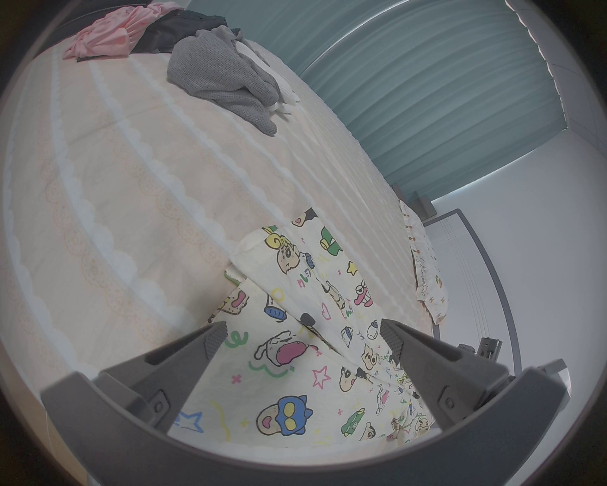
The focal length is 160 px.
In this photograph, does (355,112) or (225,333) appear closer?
(225,333)

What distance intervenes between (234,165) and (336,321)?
234 millimetres

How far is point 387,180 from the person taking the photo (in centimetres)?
141.3

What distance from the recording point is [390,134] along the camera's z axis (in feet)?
3.607

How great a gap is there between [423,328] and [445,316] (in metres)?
0.420

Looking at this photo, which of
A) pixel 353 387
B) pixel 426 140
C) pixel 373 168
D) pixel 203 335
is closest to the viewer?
pixel 203 335

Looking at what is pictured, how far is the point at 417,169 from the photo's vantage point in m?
1.234

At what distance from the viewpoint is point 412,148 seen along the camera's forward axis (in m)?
1.119

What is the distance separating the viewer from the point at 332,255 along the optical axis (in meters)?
0.236

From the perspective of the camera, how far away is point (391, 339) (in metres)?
0.077

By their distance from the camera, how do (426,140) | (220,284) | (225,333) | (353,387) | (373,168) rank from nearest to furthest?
1. (225,333)
2. (220,284)
3. (353,387)
4. (373,168)
5. (426,140)

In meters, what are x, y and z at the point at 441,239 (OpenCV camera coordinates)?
(1.084, -0.032, 1.038)

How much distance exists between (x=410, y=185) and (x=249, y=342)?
180.1cm

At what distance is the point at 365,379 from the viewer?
17.1cm

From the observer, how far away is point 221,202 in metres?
0.157

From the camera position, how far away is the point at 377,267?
0.368 meters

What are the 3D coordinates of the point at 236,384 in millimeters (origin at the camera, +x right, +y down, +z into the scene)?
(-45, 98, 87)

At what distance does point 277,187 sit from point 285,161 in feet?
0.235

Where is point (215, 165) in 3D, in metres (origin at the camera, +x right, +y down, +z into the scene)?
(-0.100, -0.091, 0.165)

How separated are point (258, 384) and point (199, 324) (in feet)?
0.210

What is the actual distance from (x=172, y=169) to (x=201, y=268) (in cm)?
10.3

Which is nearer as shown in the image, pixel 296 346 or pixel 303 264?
pixel 296 346

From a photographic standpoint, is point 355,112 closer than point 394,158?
Yes
